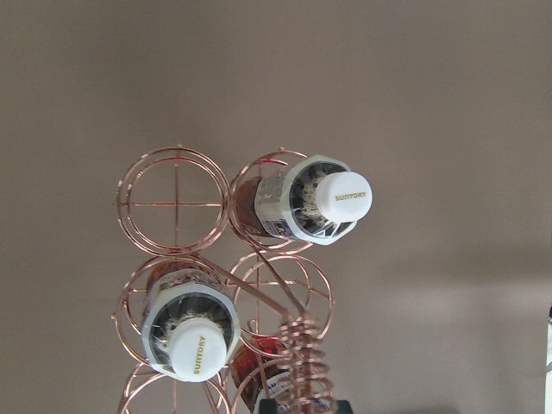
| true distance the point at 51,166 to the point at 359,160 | 37.8 cm |
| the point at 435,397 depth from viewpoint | 57.3 cm |
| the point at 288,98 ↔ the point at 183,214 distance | 19.6 cm |
